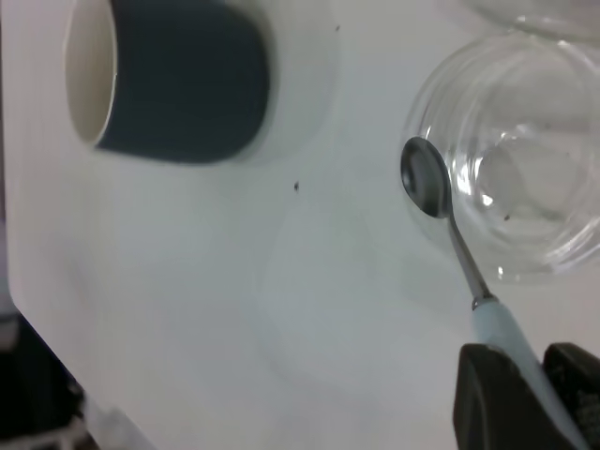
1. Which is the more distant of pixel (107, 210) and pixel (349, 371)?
pixel (107, 210)
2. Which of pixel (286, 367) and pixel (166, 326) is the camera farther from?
pixel (166, 326)
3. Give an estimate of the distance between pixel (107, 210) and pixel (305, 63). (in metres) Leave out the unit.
0.299
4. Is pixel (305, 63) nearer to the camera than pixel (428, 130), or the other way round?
pixel (428, 130)
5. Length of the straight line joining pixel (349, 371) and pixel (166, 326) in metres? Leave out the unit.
0.204
